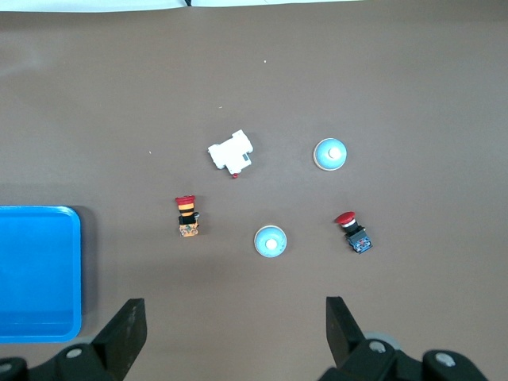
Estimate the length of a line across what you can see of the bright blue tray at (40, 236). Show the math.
Physical span ≈ 26.0 cm
Edges: (40, 206), (40, 341)
Span in the image = 341 - 206 = 135 px
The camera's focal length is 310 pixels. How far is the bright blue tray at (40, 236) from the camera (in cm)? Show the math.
Depth = focal length * physical span / span in the image = 310 * 26.0 / 135 = 59.7 cm
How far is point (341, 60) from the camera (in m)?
0.612
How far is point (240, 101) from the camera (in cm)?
61.1
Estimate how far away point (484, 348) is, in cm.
62.5
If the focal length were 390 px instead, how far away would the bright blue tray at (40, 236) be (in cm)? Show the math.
Depth = focal length * physical span / span in the image = 390 * 26.0 / 135 = 75.1 cm
